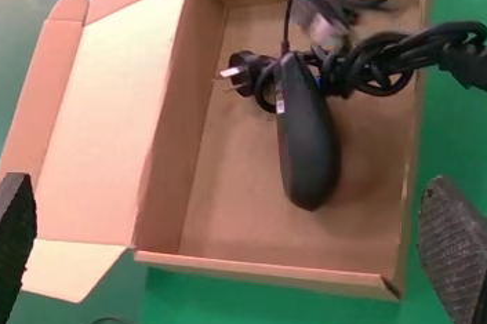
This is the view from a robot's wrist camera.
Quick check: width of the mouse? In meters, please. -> about 0.04 m
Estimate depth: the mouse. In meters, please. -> about 0.37 m
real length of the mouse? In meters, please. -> about 0.09 m
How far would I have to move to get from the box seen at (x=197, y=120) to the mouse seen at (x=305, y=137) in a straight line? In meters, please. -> about 0.13 m
